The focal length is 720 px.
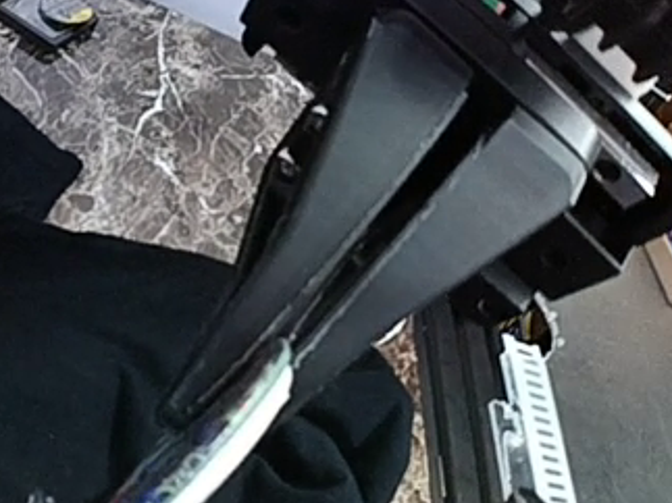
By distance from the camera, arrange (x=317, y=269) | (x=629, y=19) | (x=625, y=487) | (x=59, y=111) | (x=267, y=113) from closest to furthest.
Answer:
(x=629, y=19)
(x=317, y=269)
(x=59, y=111)
(x=625, y=487)
(x=267, y=113)

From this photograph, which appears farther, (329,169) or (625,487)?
(625,487)

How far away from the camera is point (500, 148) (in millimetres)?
120

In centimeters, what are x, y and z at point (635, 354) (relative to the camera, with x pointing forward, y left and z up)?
(64.0, -28.5, -10.3)

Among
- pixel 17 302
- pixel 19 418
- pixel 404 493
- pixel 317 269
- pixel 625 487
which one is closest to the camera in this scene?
pixel 317 269

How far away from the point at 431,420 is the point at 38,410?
24.6cm

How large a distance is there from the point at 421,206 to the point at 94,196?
346 mm

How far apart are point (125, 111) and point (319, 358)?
426mm

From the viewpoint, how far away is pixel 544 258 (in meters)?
0.16

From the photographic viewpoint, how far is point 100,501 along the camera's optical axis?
0.29m

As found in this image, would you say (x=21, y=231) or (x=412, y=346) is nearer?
(x=21, y=231)

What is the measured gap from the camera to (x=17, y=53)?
46.9cm

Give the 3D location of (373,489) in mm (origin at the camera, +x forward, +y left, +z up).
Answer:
(321, -19, -111)

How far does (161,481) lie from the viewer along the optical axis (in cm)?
9.1

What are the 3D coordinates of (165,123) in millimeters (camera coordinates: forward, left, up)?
(507, 125, 93)

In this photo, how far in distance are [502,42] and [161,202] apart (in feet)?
1.17

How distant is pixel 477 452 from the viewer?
1.483 ft

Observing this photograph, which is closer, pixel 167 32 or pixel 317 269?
pixel 317 269

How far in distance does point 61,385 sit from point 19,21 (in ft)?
1.00

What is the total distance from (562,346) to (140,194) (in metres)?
0.36

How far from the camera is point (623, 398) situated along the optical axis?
1.897ft

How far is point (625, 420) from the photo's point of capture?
0.56m

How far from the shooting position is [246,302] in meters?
0.11
